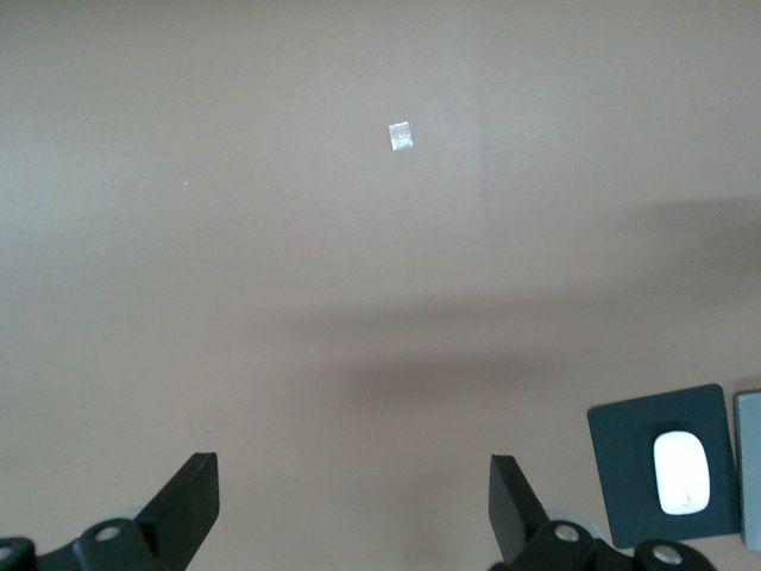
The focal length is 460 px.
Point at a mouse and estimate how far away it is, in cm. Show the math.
Location: (683, 476)
Endpoints: (655, 475), (708, 470)
Span in the image = sqrt((708 - 655)^2 + (475 - 470)^2) = 53 px
Actual span: about 6.2 cm
Depth = focal length * actual span / span in the image = 460 * 6.2 / 53 = 53.8 cm
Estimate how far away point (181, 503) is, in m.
0.123
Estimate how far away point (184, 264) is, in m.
0.606
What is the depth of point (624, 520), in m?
0.596
